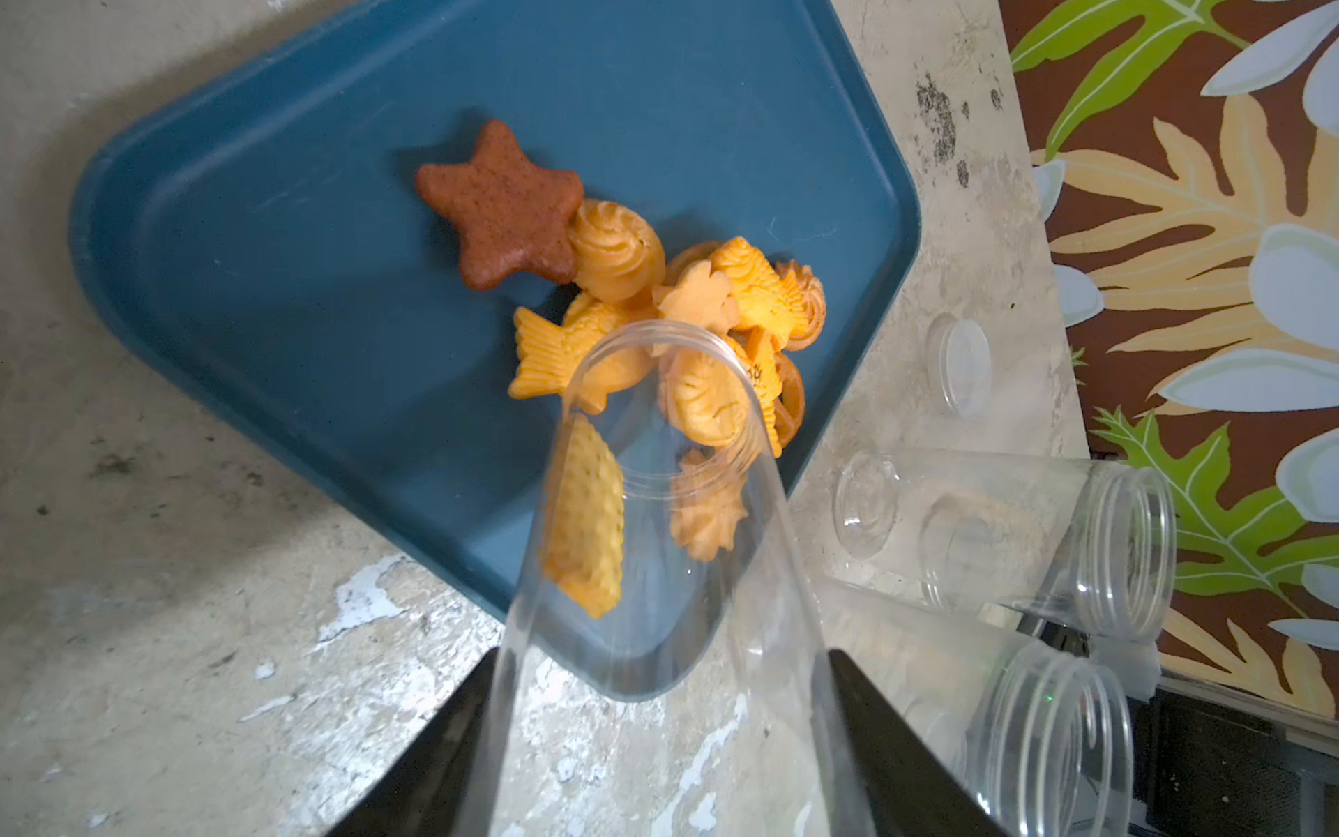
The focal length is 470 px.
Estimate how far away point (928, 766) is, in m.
0.066
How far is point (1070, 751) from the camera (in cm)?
13.1
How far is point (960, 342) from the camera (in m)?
0.341
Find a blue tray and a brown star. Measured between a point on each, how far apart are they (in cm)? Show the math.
Blue tray: pixel (262, 251), depth: about 12.6 cm
Brown star: pixel (509, 204), depth: about 14.6 cm
Difference in the image plane: about 6.3 cm
Depth difference = 14.6 - 12.6 = 2.0 cm
Straight-line distance = sqrt(difference in the image plane^2 + depth difference^2) = sqrt(6.3^2 + 2.0^2) = 6.6 cm
